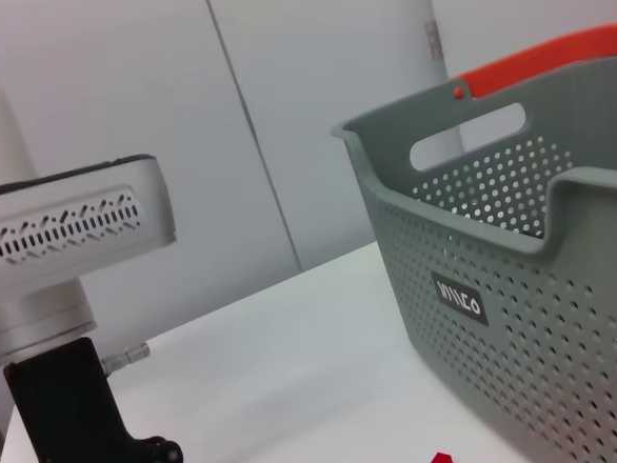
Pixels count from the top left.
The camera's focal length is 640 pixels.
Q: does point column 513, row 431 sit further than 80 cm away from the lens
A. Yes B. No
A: B
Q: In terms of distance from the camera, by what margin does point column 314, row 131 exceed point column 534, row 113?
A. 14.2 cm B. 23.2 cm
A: B
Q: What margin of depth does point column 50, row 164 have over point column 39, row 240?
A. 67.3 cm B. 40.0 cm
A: B
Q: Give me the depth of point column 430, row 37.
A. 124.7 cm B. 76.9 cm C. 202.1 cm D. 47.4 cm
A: B
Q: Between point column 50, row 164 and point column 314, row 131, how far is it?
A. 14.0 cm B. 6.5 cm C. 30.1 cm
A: C
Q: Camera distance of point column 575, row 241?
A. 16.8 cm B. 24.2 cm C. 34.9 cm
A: B
